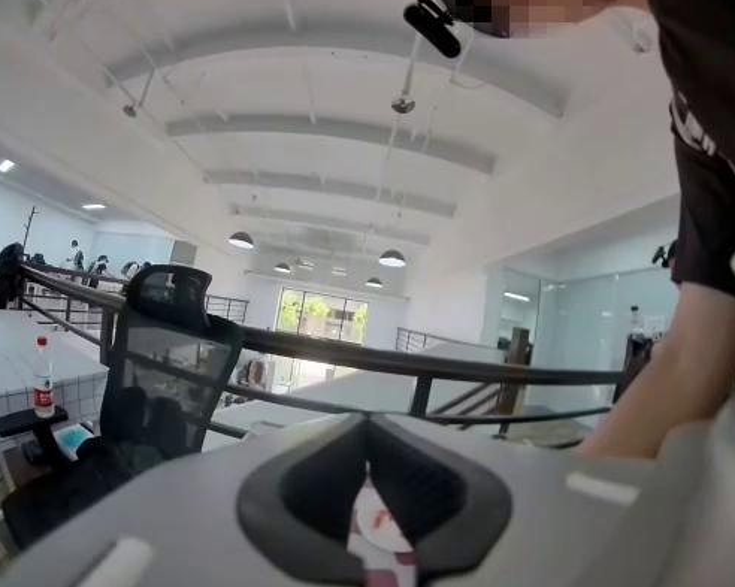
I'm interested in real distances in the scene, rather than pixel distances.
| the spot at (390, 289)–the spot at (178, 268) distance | 5.493 meters |
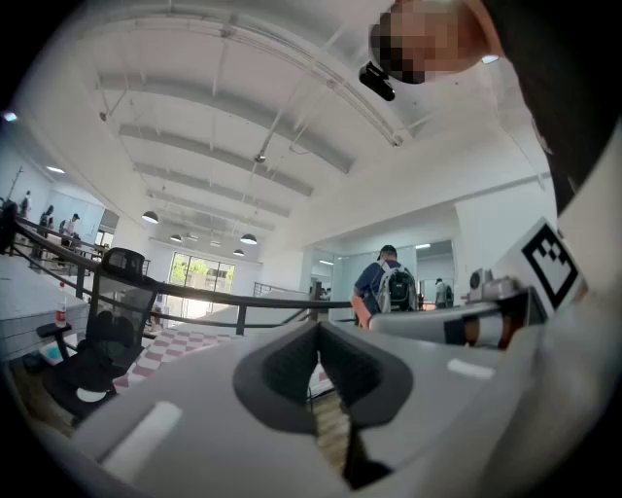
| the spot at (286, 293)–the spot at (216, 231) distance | 4.797 meters |
